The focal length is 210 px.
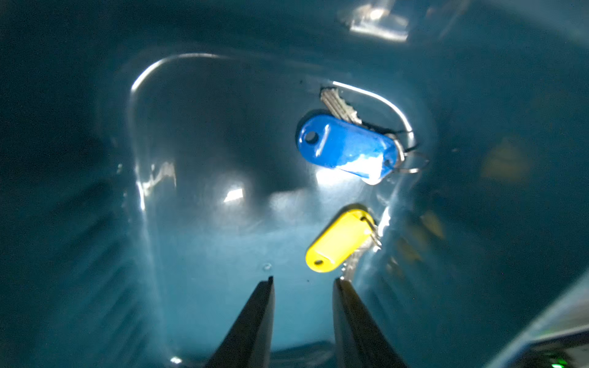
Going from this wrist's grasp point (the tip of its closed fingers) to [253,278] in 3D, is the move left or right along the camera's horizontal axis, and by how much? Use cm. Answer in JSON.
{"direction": "left", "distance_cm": 2.9}

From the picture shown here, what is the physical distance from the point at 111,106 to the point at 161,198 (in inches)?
1.64

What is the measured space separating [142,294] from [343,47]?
16.3 cm

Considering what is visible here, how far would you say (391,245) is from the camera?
0.434ft

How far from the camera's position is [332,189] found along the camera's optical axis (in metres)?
0.109

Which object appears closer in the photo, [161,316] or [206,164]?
[206,164]

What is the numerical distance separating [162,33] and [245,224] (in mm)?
84

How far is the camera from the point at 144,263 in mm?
115

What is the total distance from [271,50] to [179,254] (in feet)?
0.361

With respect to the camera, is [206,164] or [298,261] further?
[298,261]

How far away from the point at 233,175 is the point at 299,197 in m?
0.035

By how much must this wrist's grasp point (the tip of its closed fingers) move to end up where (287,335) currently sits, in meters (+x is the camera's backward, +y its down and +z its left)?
(-0.068, 0.066, 0.009)

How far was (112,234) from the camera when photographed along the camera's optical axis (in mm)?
98

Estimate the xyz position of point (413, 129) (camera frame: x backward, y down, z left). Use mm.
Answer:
(-98, -22, -54)

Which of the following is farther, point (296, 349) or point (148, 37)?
point (296, 349)

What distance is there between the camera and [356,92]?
88mm

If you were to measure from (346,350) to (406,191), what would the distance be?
0.079 m

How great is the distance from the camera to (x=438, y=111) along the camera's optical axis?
0.298 ft

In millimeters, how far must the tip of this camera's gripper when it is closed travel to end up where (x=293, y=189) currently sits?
47

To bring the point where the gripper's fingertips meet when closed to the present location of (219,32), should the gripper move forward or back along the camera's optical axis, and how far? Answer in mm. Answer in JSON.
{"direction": "back", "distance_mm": 24}

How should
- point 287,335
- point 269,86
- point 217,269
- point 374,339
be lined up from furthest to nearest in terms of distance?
point 287,335 > point 217,269 > point 269,86 > point 374,339

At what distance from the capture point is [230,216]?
0.110 metres

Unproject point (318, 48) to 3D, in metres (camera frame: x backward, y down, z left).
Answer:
(-0.077, -0.045, -0.008)

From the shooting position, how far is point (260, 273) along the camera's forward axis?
5.12 inches

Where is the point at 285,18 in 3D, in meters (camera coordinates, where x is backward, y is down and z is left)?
(-0.070, -0.051, 0.005)

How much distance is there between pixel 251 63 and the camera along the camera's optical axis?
7.8 centimetres

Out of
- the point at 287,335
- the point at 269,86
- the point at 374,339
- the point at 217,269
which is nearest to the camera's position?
the point at 374,339
